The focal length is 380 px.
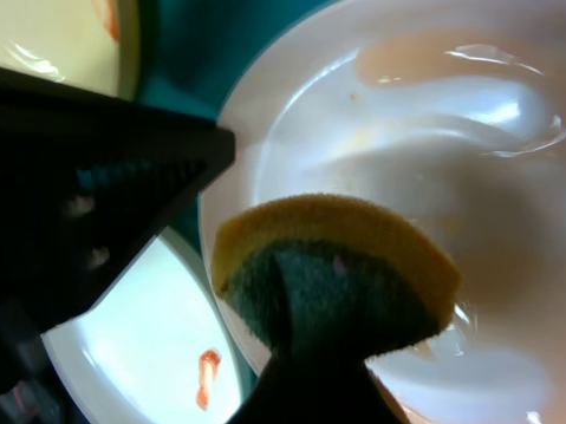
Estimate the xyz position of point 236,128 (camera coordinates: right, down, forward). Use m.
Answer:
(-0.019, -0.035, 0.161)

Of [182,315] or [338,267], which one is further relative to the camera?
[182,315]

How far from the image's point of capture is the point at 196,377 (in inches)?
9.26

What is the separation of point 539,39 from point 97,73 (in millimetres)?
203

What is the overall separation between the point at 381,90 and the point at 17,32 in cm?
23.0

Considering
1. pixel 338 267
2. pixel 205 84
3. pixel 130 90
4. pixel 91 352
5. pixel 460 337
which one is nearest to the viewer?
pixel 338 267

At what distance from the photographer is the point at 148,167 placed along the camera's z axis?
127 mm

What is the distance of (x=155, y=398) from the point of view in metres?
0.266

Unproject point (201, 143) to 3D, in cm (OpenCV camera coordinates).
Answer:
(-2.8, -2.4, 13.6)

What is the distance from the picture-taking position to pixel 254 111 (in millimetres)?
157

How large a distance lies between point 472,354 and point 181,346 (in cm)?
16.7

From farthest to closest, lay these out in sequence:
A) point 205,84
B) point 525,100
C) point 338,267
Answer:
point 205,84 → point 525,100 → point 338,267

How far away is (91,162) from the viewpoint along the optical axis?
0.348ft

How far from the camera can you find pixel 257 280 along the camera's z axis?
3.07 inches

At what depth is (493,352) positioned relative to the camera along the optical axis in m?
0.129

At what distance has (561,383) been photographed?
11.7 centimetres

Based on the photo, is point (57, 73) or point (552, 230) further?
point (57, 73)

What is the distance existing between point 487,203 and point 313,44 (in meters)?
0.081

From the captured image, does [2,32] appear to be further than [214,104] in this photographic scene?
Yes

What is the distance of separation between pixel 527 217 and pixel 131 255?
127 millimetres

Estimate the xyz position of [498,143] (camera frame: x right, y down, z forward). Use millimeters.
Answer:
(65, -21, 110)

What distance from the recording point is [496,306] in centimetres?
12.3

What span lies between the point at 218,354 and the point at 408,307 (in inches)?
6.65
